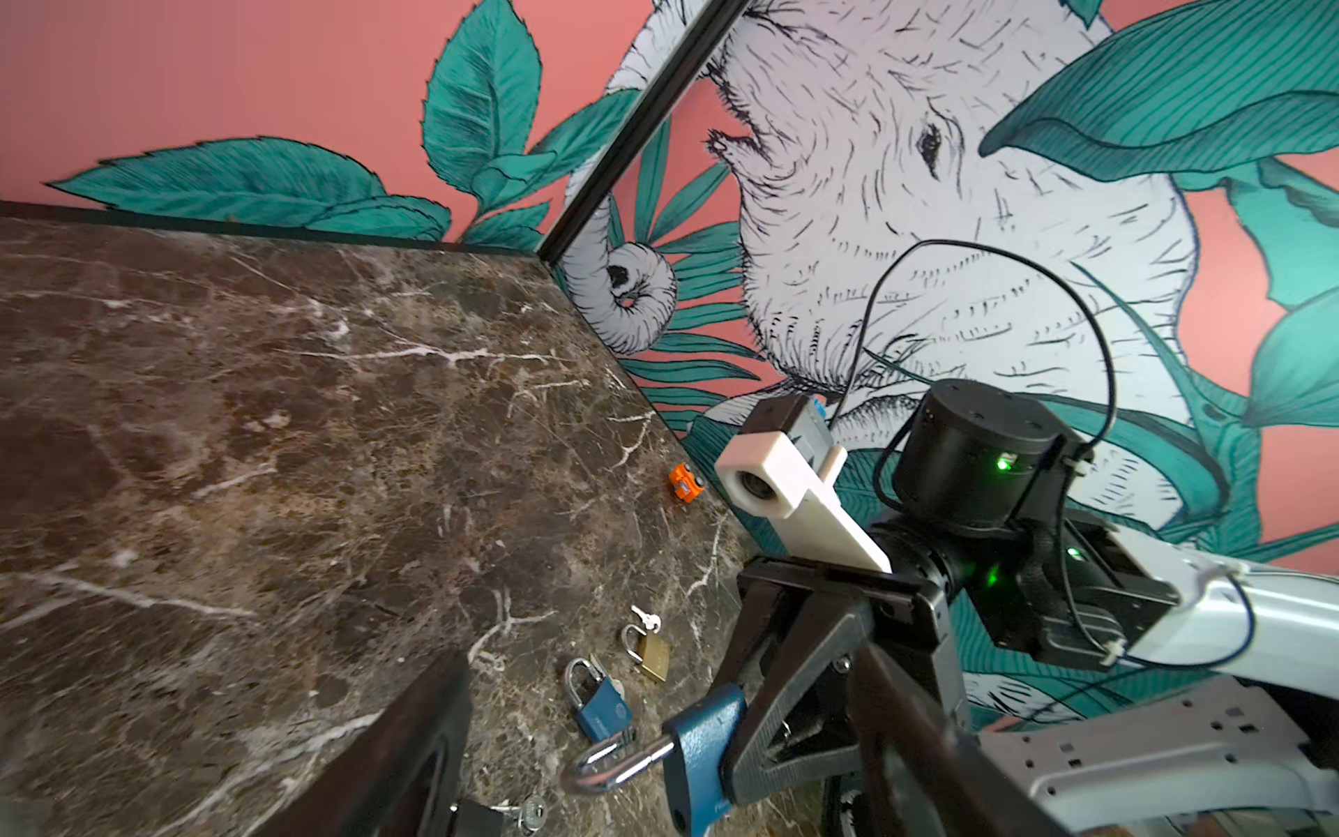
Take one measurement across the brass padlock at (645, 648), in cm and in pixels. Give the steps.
Physical size ≈ 5.0 cm
Edge pixels: (623, 630), (667, 666)
Size in pixels = √((667 − 623)² + (666 − 630)²) = 57 px
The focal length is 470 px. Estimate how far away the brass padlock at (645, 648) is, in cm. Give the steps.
Distance from the camera = focal length × physical size / size in pixels = 470 × 5.0 / 57 = 41.2 cm
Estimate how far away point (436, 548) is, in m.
0.349
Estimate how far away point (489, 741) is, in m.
0.298
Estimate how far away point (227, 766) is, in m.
0.217
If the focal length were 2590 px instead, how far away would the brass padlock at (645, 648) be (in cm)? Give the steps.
Distance from the camera = focal length × physical size / size in pixels = 2590 × 5.0 / 57 = 227.2 cm
